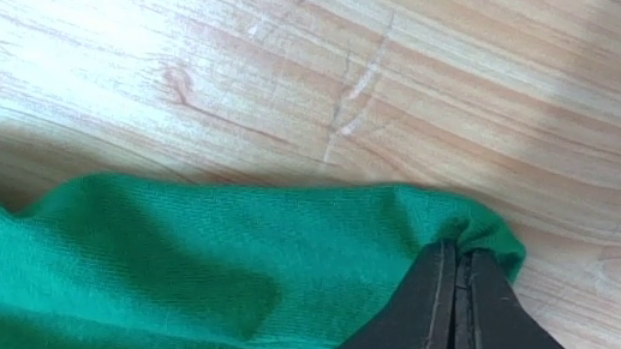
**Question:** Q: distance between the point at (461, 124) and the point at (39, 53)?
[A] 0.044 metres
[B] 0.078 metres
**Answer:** [B]

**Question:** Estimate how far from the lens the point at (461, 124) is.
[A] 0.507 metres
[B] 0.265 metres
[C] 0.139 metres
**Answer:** [C]

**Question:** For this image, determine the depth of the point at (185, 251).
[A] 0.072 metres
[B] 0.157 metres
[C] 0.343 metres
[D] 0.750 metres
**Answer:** [B]

